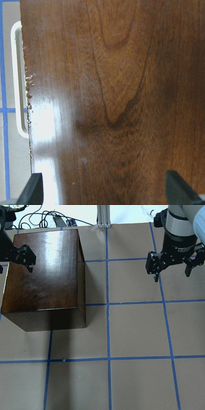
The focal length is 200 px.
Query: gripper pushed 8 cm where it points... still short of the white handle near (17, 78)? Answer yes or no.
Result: yes
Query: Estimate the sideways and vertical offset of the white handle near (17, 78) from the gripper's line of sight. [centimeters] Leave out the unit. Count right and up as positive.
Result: (-11.3, 8.0)
